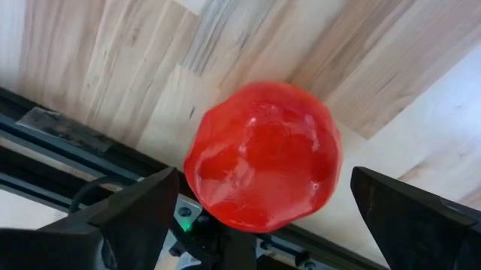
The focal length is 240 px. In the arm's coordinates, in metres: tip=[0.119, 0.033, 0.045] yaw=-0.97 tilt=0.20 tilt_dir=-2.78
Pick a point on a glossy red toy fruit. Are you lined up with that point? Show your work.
Glossy red toy fruit: at (263, 158)
Spot straight below the gripper: (265, 180)
Gap right in the image: about -0.002 m
Gap up in the image: about 0.013 m
Image right, in the arm's axes = (cos(yaw), sin(yaw)) = (cos(-0.97), sin(-0.97)) = (0.565, -0.825)
Image up, in the arm's axes = (-sin(yaw), cos(yaw)) = (0.825, 0.565)
Move = gap right * image right + gap up * image up = -0.002 * (0.565, -0.825) + 0.013 * (0.825, 0.565) = (0.010, 0.009) m
Goal = tip + move = (0.119, 0.033) + (0.010, 0.009) = (0.129, 0.042) m
Length of the move = sqrt(0.010^2 + 0.009^2) = 0.013 m
Lined up (within 0.02 m)? 0.013 < 0.02, so yes
